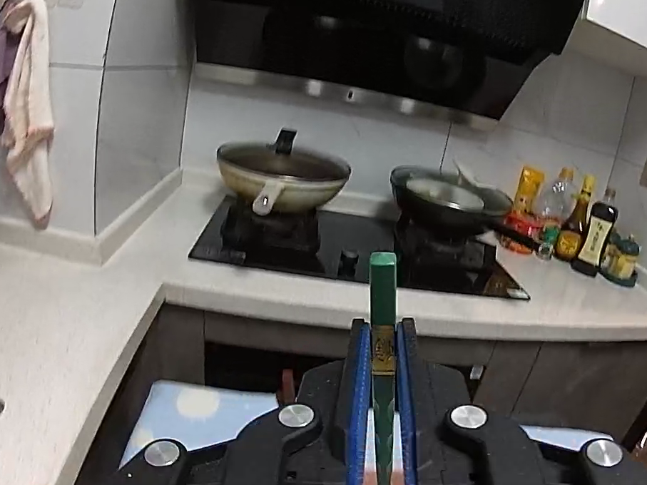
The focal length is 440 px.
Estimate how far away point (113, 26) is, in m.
0.58
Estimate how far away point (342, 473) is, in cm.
6.6
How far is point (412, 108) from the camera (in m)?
1.22
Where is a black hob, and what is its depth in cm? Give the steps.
Position in the image: (324, 244)
Edges: (205, 228), (500, 265)
Size in pixels = √((500 − 205)² + (265 − 228)²) = 297 px
Physical size ≈ 72.4 cm
Distance = focal length × physical size ÷ size in pixels = 440 × 72.4 ÷ 297 = 107.3 cm
